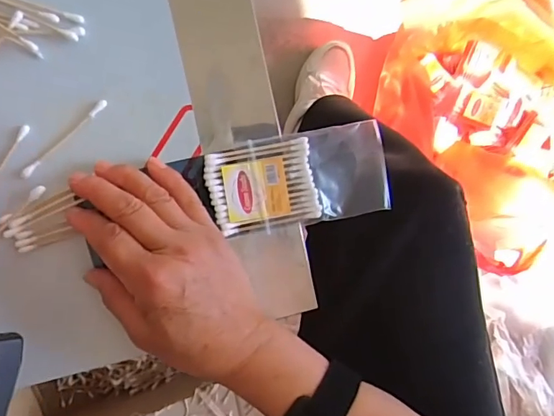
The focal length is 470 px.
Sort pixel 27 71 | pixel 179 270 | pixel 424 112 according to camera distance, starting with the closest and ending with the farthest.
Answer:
pixel 179 270 < pixel 27 71 < pixel 424 112

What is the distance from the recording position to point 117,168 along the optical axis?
303 mm

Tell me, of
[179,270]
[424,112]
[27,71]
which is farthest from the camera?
[424,112]

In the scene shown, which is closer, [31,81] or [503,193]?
[31,81]

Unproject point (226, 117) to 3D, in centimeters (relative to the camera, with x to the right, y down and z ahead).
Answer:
(-3.6, -6.4, 33.0)

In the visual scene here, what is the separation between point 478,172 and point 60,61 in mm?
605

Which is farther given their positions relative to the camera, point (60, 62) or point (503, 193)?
point (503, 193)

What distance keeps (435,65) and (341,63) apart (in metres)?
0.161

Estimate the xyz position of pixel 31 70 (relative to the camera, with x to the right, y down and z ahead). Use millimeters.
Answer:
(-160, -90, 301)

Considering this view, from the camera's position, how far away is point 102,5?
0.309 metres

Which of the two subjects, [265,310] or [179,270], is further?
[265,310]

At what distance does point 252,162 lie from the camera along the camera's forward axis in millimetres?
327

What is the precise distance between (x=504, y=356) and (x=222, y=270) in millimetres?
461

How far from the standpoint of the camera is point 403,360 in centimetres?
34.9

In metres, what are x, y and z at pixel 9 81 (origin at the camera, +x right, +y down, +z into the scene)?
(-0.173, -0.082, 0.297)

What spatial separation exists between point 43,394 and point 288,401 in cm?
60.3

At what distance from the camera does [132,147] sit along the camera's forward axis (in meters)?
0.319

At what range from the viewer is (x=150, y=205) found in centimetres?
29.3

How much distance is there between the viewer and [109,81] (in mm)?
312

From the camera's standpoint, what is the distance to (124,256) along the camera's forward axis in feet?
0.887

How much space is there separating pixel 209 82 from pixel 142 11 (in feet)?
0.211

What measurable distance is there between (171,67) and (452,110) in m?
0.575

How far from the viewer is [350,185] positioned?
13.63 inches
